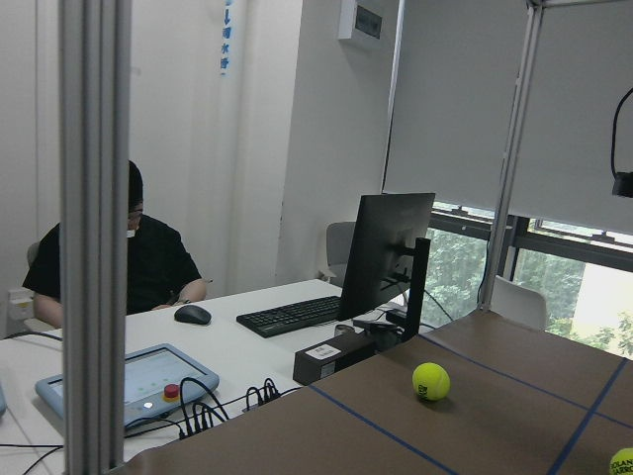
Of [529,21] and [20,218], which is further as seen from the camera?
[20,218]

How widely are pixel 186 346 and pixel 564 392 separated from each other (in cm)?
88.4

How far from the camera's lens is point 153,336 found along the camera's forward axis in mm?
1206

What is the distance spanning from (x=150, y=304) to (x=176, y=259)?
23.7cm

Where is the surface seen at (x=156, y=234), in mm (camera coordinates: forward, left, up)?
(1758, 612, 20)

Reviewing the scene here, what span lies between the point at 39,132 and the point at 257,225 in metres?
1.131

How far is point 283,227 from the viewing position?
249.9cm

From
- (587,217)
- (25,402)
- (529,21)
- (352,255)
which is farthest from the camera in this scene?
(587,217)

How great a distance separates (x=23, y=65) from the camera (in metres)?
2.019

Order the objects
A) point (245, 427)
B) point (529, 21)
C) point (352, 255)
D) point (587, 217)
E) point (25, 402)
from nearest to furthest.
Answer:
point (245, 427) < point (25, 402) < point (352, 255) < point (529, 21) < point (587, 217)

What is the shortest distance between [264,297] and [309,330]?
0.296 m

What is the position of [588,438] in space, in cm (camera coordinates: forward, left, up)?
(80.1, -47.8, -35.0)

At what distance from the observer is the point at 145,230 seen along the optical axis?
1732mm

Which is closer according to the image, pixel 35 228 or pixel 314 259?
pixel 35 228

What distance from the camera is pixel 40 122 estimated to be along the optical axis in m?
2.094

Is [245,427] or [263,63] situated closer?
[245,427]

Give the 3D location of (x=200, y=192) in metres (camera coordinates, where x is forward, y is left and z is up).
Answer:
(2.685, 0.680, 0.274)

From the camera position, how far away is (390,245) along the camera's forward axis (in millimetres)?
1229

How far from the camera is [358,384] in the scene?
35.09 inches

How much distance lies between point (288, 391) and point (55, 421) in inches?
17.03

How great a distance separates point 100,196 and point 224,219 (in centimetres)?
220.6

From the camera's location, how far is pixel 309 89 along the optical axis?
2450 mm

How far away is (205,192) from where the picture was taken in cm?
266.9
